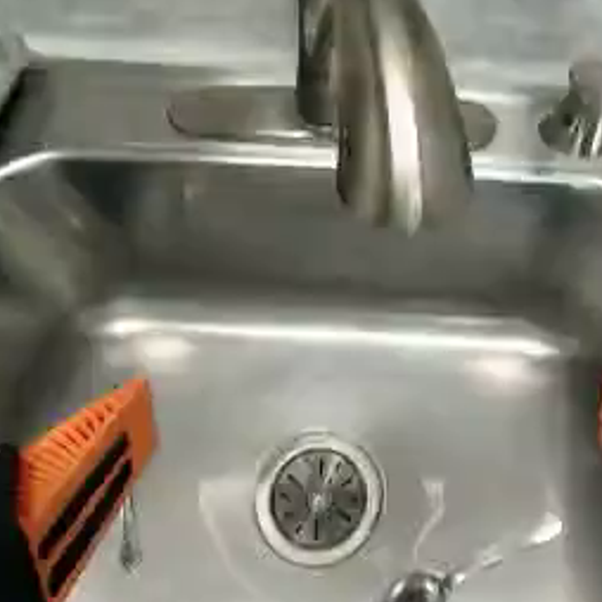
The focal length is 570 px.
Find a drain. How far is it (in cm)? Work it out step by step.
Location: (321, 487)
Edge pixels: (257, 501), (380, 501)
Size in pixels = 380 - 257 = 123 px
True size ≈ 10.7 cm
Distance from the camera = focal length * true size / size in pixels = 570 * 10.7 / 123 = 49.6 cm
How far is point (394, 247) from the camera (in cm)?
49.7
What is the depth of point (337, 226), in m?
0.48
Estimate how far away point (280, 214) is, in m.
0.47
